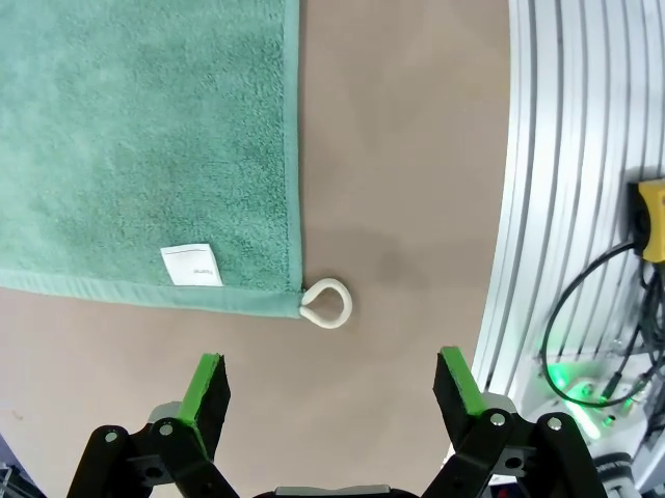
- Camera-to-pixel 15,351 range, in centimetres?
- Roughly 28.0 cm.
- What's the z-distance of the white label at 191,267 from the camera, in centimetres?
- Its depth is about 22.6 cm.
- I need to know which of pixel 582,347 and pixel 130,461 is farther from the camera.
- Pixel 582,347 is deeper.
